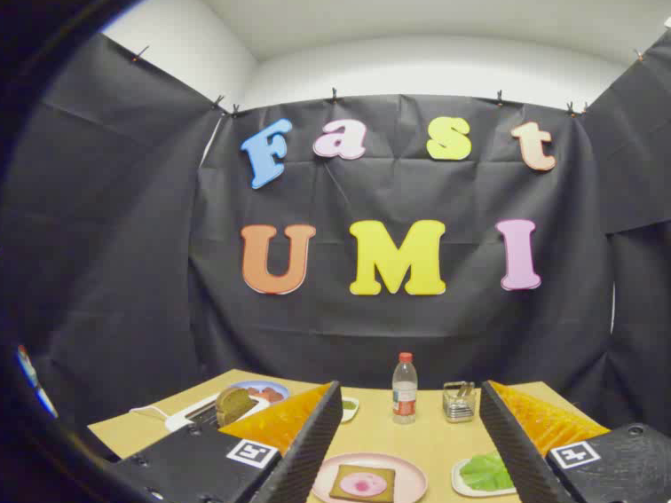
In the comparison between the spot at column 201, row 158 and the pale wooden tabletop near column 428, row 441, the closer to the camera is the pale wooden tabletop near column 428, row 441.
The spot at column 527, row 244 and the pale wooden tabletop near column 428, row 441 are 0.868 m apart.
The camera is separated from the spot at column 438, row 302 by 0.977 m.
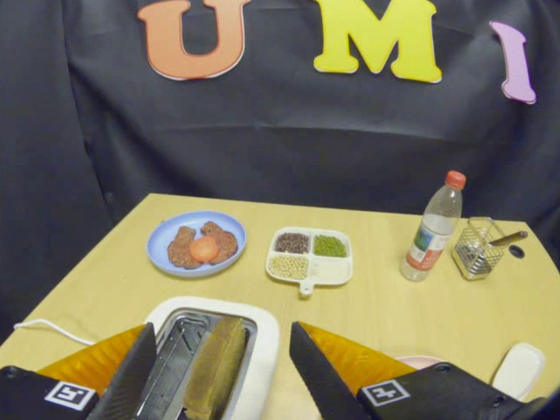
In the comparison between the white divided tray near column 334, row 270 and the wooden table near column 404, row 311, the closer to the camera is the wooden table.
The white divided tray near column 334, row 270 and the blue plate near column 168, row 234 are 0.355 m apart.
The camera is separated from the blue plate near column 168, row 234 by 0.565 m.
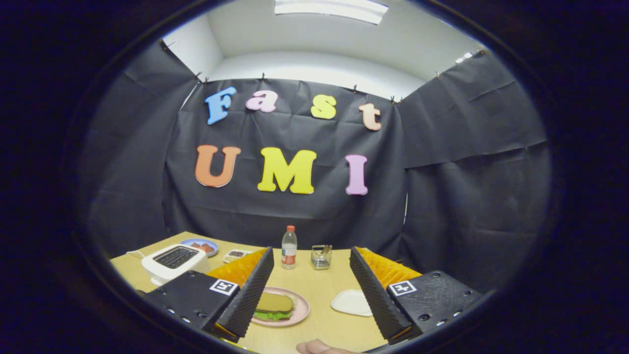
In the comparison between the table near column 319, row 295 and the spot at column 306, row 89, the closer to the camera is the table near column 319, row 295.
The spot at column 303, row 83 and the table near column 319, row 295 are 1.530 m apart.
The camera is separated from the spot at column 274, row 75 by 1.070 m.
